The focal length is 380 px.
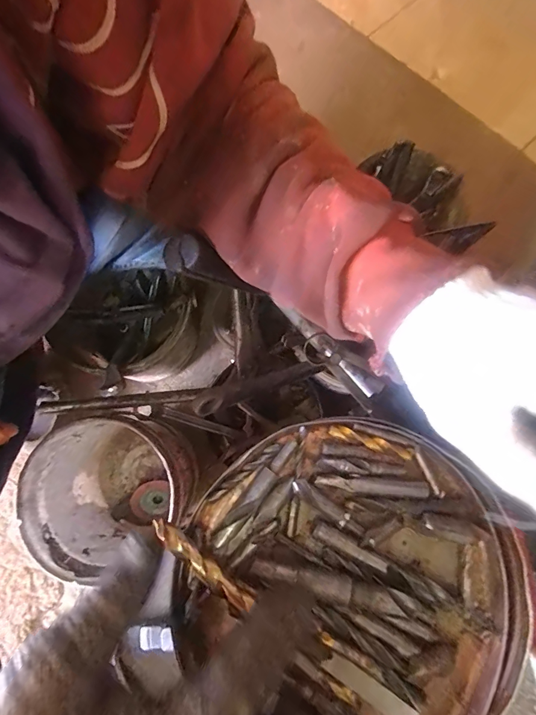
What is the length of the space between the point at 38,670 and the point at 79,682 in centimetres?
1.8

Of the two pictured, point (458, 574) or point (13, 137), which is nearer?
point (13, 137)

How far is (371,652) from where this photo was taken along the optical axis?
0.742 feet

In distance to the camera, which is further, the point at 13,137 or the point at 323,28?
the point at 323,28

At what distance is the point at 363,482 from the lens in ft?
0.82

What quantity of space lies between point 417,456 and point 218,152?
0.25 m

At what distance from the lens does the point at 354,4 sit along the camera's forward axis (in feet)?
2.50

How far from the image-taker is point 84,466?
0.59 metres

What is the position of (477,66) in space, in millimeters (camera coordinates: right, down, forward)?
(394, -548, 720)

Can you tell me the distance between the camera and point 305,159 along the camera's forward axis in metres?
0.23

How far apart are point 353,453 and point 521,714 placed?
261mm

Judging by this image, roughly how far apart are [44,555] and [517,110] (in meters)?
1.02

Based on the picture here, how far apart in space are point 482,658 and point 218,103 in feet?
1.28

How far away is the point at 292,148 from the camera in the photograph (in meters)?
0.24

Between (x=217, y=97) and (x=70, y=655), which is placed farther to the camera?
(x=217, y=97)

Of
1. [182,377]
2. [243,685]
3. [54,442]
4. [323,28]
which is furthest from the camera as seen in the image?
[323,28]

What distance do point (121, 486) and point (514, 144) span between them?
3.024 ft

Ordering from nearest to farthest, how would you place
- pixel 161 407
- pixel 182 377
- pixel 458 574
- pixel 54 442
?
1. pixel 458 574
2. pixel 54 442
3. pixel 161 407
4. pixel 182 377

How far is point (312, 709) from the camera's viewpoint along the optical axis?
0.716ft

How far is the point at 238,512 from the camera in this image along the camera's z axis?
0.780ft

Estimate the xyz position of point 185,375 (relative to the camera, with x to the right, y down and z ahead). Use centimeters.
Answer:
(-14.8, 3.3, 68.4)

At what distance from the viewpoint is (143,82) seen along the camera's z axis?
8.29 inches

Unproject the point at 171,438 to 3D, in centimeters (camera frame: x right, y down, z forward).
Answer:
(-14.0, 11.7, 55.3)
